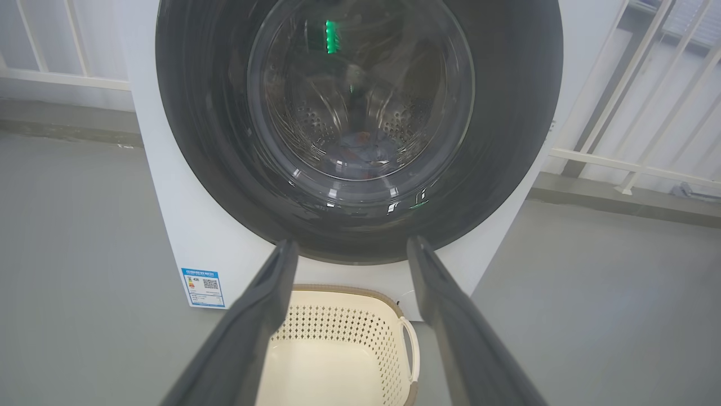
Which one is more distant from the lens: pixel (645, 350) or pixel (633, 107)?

pixel (633, 107)

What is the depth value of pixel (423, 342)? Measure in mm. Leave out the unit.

567

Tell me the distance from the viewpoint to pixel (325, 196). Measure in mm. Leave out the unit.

426

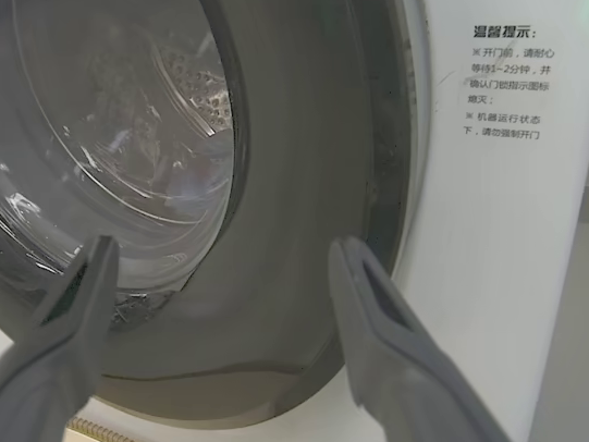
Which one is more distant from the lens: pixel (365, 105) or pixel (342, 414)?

pixel (342, 414)

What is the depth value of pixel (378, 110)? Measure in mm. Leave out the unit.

194

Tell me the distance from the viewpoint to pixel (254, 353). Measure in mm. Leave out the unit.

297

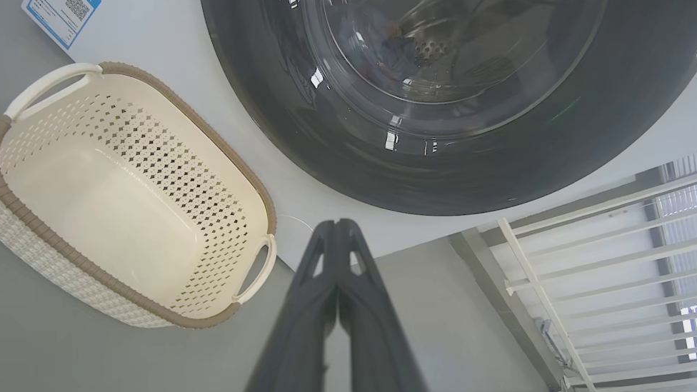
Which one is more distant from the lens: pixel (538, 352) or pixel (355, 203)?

pixel (538, 352)

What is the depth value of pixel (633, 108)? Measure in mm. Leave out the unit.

312

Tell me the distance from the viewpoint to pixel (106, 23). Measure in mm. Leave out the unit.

387

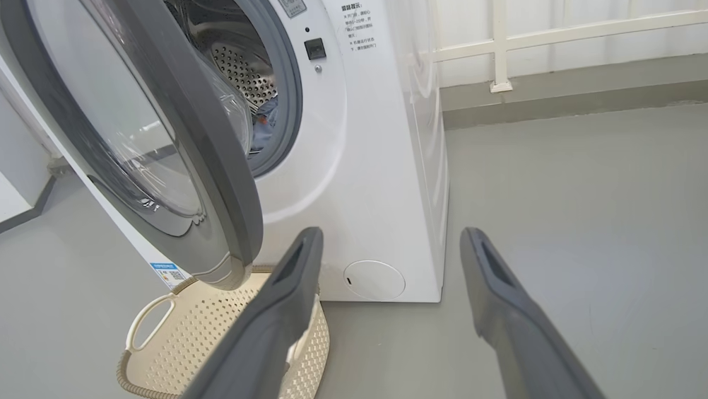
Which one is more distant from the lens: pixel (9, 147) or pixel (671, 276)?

pixel (9, 147)

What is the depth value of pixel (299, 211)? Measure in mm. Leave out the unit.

529

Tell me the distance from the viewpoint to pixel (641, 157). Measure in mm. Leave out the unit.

767

